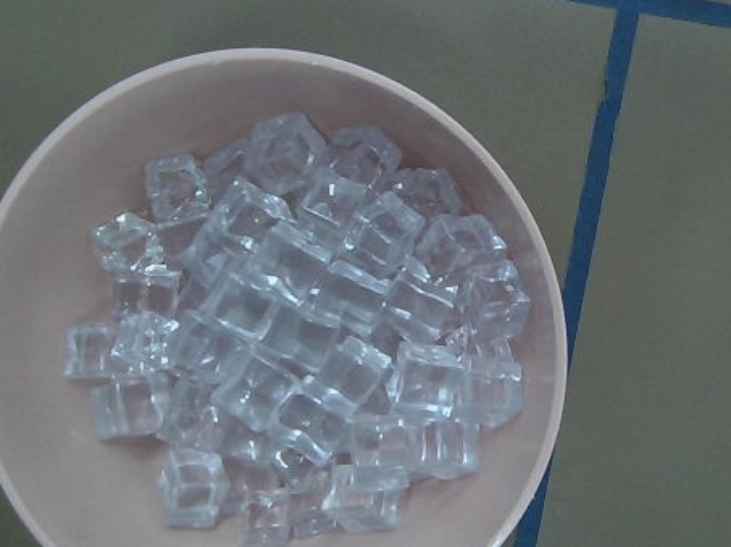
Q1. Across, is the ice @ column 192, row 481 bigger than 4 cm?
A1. no

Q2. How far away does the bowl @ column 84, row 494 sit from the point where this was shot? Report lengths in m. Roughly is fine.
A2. 0.28 m

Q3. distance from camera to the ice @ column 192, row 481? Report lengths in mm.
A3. 298 mm

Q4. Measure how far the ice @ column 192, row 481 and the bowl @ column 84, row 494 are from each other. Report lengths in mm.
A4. 39 mm

